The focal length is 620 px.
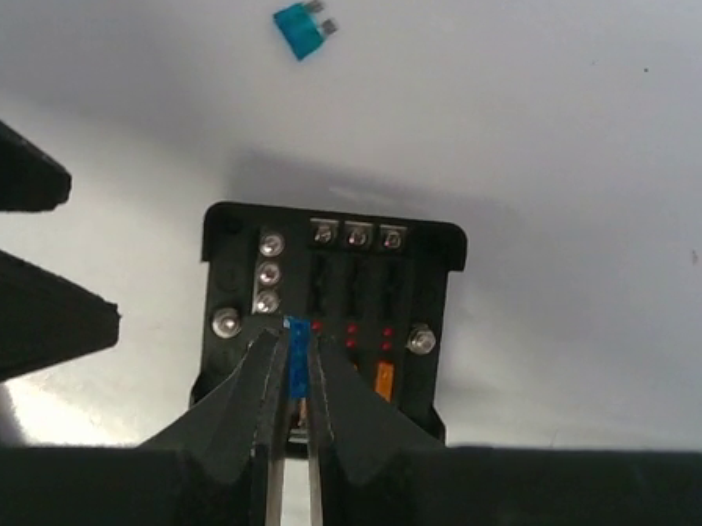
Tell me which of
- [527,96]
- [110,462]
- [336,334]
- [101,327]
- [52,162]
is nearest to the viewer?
[110,462]

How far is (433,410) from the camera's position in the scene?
0.740 feet

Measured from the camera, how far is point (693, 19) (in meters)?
0.24

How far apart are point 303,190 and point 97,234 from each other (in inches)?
3.16

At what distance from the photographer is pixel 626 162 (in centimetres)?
24.5

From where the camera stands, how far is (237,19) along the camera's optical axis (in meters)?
0.23

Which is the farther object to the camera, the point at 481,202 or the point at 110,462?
the point at 481,202

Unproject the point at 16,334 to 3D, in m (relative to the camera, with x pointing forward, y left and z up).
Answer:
(0.127, 0.072, -0.015)

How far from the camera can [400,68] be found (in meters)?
0.23

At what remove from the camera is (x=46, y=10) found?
0.728 feet

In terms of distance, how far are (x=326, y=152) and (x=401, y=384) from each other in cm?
9.1

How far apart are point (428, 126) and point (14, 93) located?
0.514ft

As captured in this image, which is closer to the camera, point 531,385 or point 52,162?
point 52,162

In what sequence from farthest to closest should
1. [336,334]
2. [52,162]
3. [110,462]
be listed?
[336,334]
[52,162]
[110,462]

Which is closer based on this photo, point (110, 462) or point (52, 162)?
point (110, 462)

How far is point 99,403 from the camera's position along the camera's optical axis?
0.765ft

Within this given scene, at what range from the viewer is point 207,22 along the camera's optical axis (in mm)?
227

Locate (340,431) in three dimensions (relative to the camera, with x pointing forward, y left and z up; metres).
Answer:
(0.085, 0.002, -0.023)

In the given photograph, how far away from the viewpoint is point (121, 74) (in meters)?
0.23

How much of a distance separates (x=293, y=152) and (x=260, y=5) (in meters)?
0.06

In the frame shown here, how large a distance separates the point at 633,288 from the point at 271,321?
14.4 centimetres

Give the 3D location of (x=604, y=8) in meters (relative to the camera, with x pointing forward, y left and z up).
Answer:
(0.240, -0.096, 0.097)

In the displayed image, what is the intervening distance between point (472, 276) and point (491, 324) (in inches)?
0.81
